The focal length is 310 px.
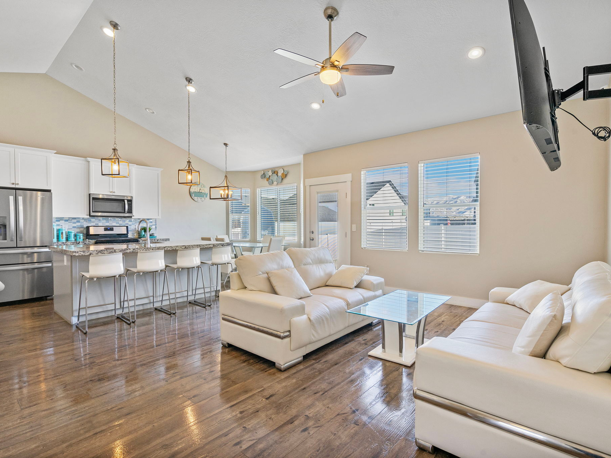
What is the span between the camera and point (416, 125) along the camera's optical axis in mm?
4835

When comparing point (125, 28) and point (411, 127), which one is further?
point (411, 127)

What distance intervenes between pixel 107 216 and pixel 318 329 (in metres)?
5.22

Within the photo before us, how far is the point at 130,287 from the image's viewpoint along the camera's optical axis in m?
4.25

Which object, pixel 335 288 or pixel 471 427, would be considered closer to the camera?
pixel 471 427

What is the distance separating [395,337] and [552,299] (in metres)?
1.36

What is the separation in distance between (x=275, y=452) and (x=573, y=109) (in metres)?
4.76

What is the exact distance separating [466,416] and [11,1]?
5.47 m

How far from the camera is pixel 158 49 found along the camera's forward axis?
169 inches

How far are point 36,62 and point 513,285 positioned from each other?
7.77m

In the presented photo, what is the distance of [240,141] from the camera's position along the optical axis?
654 centimetres

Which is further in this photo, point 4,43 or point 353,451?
point 4,43

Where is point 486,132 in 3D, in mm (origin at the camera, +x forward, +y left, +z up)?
(4378, -2512, 1341)

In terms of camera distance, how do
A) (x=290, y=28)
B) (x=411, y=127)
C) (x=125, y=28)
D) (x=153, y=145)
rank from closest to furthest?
(x=290, y=28) → (x=125, y=28) → (x=411, y=127) → (x=153, y=145)

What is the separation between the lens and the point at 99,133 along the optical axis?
20.2 feet

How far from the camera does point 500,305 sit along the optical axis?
3034 mm

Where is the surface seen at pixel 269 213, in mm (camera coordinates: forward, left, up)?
(8393, 957, 419)

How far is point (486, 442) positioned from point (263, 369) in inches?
65.2

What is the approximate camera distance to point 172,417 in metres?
1.95

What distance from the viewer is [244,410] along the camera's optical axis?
2.02 metres

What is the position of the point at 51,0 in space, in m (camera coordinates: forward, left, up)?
(3.52, 2.86, 2.56)

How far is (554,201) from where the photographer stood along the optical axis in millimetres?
3897

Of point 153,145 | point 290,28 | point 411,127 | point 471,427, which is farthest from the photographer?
point 153,145
